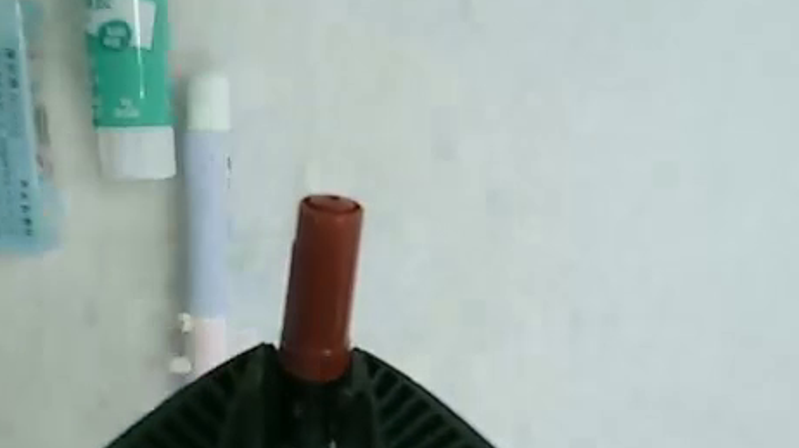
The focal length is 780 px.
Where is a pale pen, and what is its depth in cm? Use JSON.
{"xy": [206, 194], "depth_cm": 23.9}
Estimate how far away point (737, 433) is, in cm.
29.0
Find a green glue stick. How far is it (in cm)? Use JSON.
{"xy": [121, 21], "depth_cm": 20.7}
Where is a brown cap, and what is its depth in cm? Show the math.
Pixel: (324, 281)
Edge pixels: (312, 381), (330, 194)
Size in pixels = √((330 − 312)² + (381 − 194)²) = 188 px
True size ≈ 3.2 cm
Depth = focal length × true size / size in pixels = 780 × 3.2 / 188 = 13.3 cm
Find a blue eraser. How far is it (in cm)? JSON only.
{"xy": [4, 123], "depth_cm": 22.0}
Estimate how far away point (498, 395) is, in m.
0.273
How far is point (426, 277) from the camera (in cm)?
25.8
